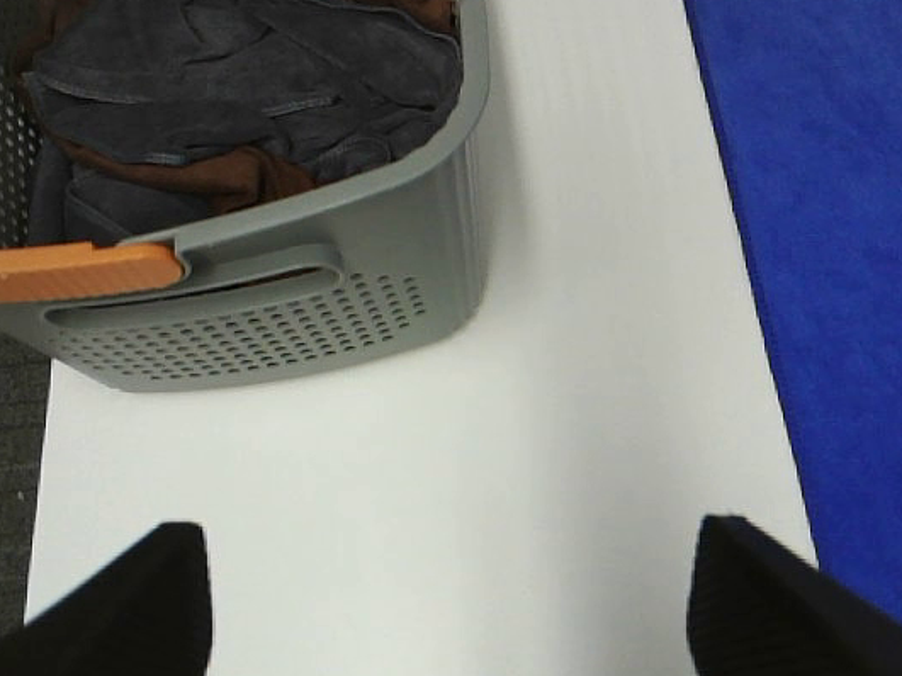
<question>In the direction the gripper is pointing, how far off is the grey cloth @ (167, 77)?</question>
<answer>approx. 40.4 centimetres</answer>
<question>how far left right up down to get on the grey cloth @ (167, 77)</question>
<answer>15.3 centimetres left and 5.2 centimetres up</answer>
